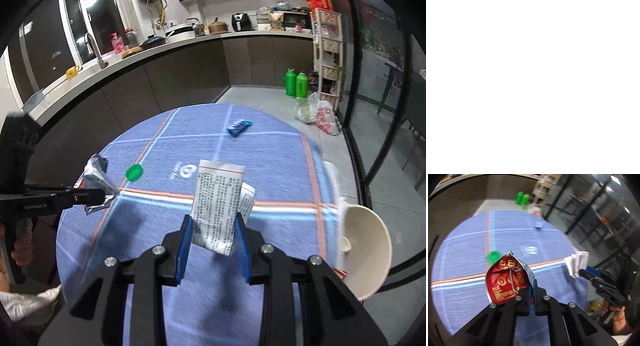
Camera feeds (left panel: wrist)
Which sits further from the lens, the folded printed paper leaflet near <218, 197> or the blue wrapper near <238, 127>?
blue wrapper
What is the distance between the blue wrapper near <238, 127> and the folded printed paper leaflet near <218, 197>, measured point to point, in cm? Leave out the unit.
21.9
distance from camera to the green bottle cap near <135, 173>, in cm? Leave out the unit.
28.1
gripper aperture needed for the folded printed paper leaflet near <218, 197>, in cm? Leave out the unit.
4.6
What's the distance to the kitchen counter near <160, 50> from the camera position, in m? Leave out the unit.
0.843
